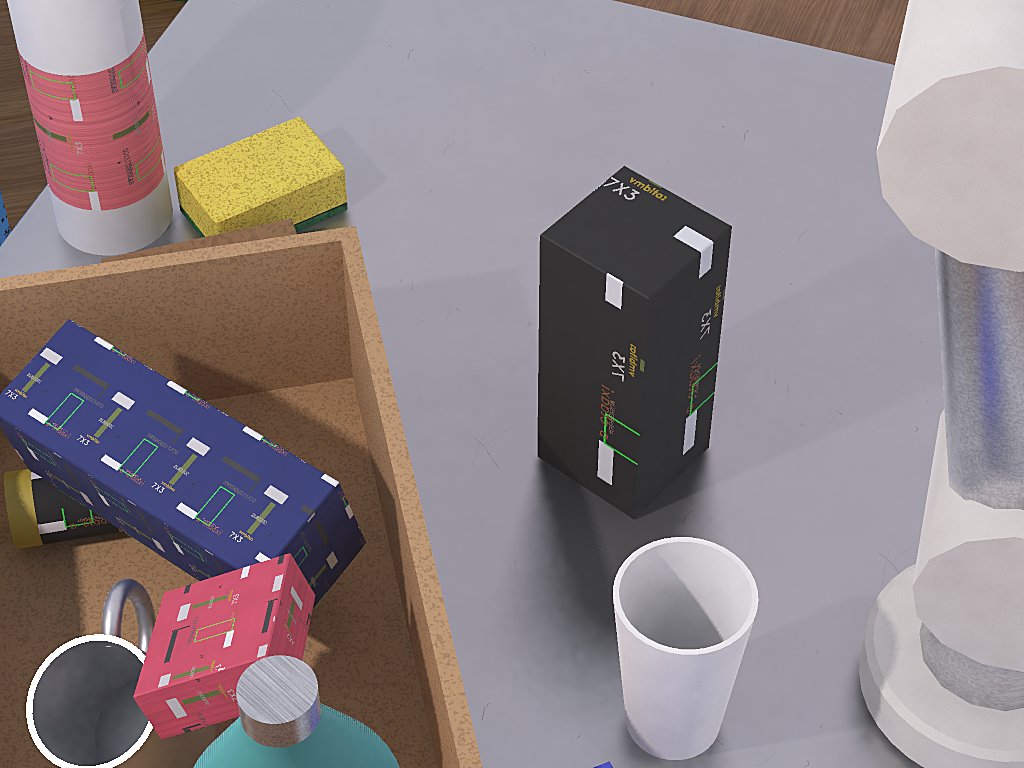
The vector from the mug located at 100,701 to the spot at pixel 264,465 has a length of fifteen centimetres.
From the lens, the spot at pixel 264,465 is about one hundred nine centimetres away.
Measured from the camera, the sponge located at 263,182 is one hundred thirty-six centimetres away.
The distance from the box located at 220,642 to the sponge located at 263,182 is forty-four centimetres.
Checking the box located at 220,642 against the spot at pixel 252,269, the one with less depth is the box located at 220,642.
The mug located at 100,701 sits one hundred eleven centimetres from the camera.
